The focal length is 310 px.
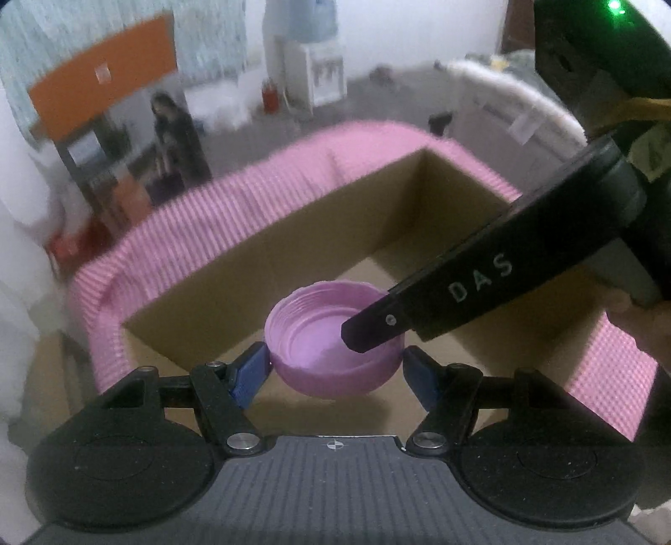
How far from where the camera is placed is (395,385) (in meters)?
0.253

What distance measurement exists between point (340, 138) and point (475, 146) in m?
0.416

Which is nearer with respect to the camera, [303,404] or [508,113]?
[303,404]

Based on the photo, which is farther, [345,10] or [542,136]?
[345,10]

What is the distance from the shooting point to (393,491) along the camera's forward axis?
0.046 m

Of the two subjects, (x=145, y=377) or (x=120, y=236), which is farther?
(x=120, y=236)

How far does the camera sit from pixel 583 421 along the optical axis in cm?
5.4

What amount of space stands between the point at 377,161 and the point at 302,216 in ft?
0.757

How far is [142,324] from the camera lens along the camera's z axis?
0.186 meters

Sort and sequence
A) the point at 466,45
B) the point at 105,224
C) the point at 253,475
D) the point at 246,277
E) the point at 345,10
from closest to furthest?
the point at 253,475
the point at 246,277
the point at 105,224
the point at 345,10
the point at 466,45

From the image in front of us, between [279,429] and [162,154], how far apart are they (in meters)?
0.936

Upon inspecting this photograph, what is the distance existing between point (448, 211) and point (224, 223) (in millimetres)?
252

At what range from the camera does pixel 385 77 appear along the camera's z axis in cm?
169.9

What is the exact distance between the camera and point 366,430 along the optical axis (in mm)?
232

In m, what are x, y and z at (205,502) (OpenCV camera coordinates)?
(-0.023, 0.040, 0.041)

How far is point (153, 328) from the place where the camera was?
195 millimetres

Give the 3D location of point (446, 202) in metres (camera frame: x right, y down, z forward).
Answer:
(0.109, -0.070, 0.293)

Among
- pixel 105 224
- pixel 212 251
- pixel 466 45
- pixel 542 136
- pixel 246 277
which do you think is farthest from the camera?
pixel 466 45

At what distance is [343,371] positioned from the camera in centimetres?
12.5

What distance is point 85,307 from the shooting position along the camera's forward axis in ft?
0.966

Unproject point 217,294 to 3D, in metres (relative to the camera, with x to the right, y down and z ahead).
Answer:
(-0.086, 0.015, 0.219)

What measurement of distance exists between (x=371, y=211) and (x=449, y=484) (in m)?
0.247

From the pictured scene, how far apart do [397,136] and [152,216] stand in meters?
0.375
